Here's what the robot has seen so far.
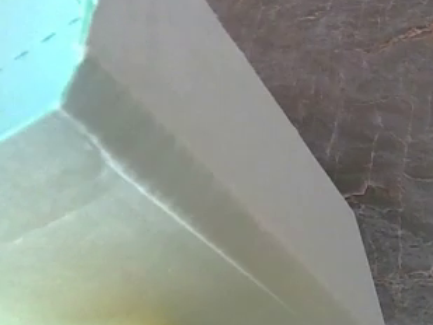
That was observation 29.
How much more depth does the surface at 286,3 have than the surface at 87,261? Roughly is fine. 8 inches.
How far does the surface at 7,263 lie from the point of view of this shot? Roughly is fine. 3 inches.
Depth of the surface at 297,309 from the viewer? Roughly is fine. 4 inches.
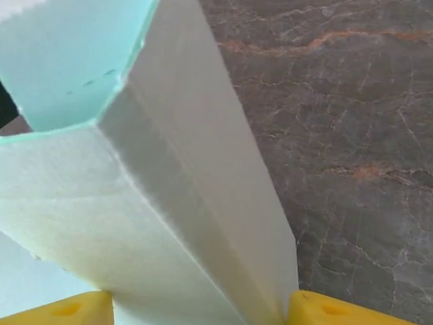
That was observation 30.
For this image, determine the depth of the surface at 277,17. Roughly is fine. 13 inches.
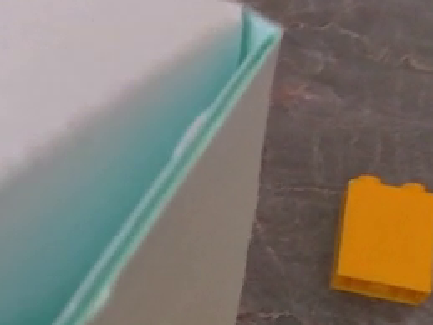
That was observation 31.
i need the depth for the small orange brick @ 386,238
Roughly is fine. 10 inches.
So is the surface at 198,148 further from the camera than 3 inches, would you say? Nope.
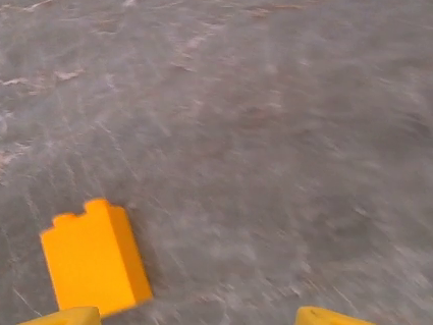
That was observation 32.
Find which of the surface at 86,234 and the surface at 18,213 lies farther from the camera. The surface at 18,213.
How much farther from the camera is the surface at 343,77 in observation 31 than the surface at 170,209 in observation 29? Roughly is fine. 9 inches.
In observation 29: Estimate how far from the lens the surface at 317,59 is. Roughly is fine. 10 inches.
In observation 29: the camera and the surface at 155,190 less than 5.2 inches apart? Yep.
